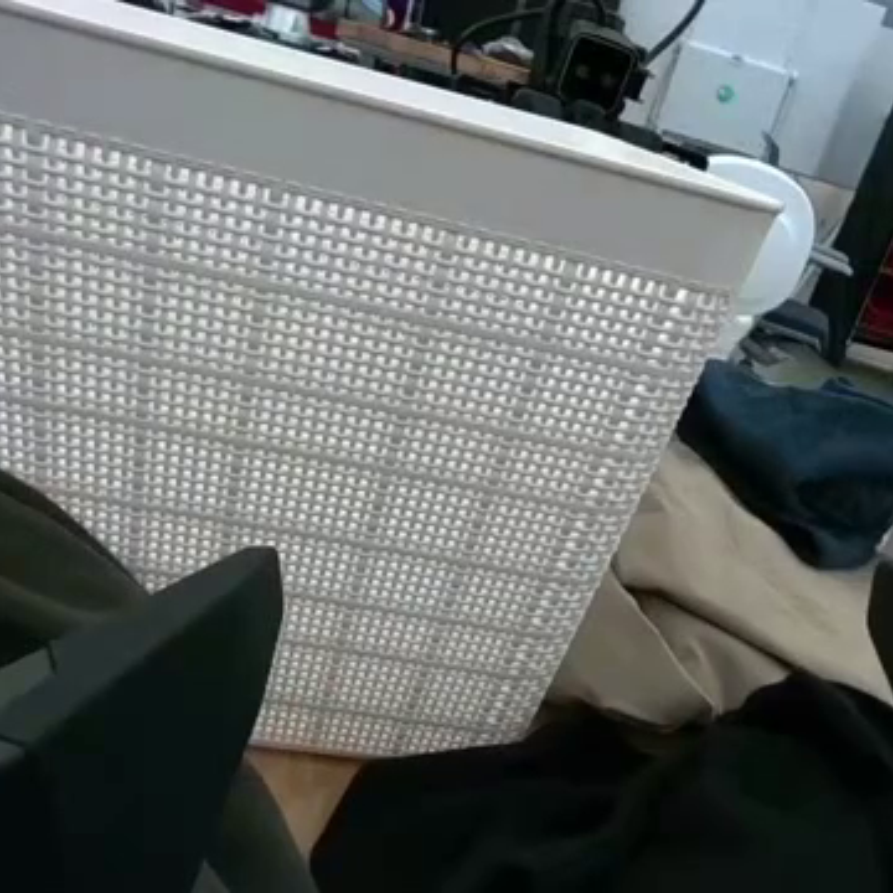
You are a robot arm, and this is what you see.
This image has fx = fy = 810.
distance from camera to the black garment seen at column 785, row 804: 22.0 centimeters
the black garment seen at column 785, row 804 lateral side relative to the gripper: right
the tan garment seen at column 713, row 616 ahead of fingertips along the tool axis: 17.7 centimeters
the tan garment seen at column 713, row 616 horizontal side vs hand: right
